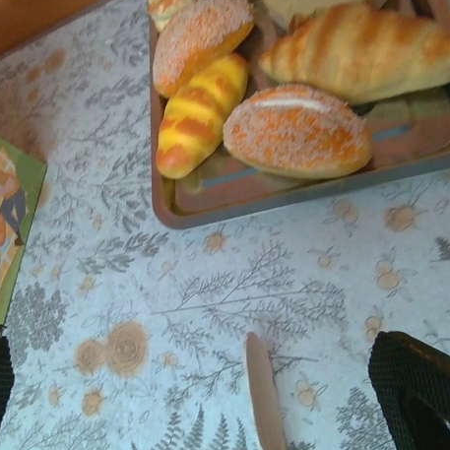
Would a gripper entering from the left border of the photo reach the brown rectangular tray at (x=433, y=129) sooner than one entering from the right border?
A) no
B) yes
A) no

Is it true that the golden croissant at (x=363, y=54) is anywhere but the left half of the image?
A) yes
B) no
A) yes

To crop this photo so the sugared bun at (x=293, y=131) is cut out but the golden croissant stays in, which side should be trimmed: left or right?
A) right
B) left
B) left

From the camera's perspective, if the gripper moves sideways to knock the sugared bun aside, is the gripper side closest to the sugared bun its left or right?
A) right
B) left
A) right

